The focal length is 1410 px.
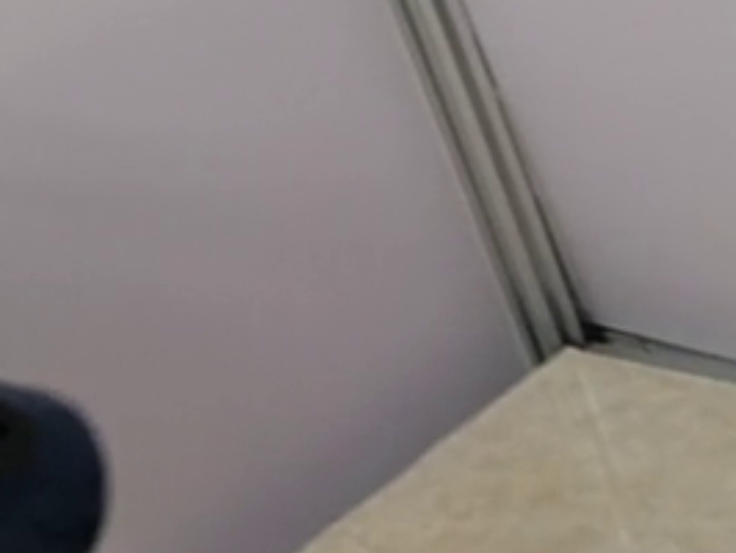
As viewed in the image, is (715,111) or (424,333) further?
(424,333)

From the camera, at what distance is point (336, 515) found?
2.882 ft

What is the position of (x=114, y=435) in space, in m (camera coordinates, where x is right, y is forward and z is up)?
(-0.143, 0.786, -0.089)

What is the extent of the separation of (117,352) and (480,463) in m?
0.22

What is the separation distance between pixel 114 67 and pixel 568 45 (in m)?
0.26

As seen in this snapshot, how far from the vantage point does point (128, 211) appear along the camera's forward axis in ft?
2.54

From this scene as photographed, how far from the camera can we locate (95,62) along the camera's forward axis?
753 mm

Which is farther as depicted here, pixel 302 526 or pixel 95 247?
pixel 302 526

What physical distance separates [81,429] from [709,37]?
0.38m

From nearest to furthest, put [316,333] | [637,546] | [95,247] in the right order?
[637,546]
[95,247]
[316,333]

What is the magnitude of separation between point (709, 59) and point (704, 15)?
2.6 centimetres

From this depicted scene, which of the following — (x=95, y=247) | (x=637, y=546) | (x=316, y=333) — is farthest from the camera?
(x=316, y=333)

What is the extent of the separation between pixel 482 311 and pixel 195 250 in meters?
0.22

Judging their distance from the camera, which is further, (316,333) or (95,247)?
(316,333)

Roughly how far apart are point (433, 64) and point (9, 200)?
0.28m

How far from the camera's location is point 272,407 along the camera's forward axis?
84.3 cm

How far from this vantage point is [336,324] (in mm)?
862

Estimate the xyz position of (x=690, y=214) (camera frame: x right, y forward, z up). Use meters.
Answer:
(0.184, 0.797, 0.036)

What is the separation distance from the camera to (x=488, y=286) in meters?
0.93

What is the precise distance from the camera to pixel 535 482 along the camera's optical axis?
767mm

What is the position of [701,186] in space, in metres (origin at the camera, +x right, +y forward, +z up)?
(0.185, 0.775, 0.051)

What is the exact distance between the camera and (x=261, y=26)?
80.9cm

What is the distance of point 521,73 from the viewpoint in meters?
0.85
